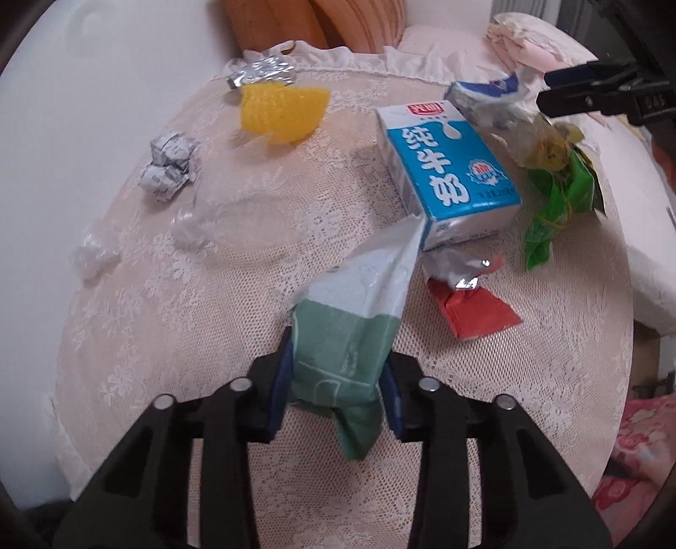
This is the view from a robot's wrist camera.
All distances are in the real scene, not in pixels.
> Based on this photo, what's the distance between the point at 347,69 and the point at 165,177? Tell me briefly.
Looks like 0.246 metres.
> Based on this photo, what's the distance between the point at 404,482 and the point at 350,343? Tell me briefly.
Looks like 0.101 metres.
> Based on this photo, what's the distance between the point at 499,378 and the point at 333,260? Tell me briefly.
Looks like 0.129 metres.
